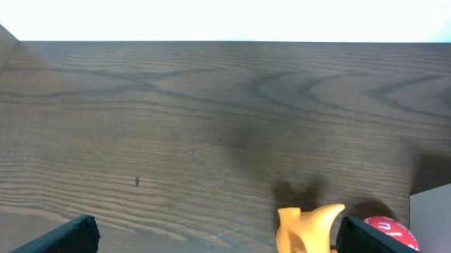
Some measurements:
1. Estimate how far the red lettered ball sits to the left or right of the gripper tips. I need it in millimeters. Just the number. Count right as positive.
+186
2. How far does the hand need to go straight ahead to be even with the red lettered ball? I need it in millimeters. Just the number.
135
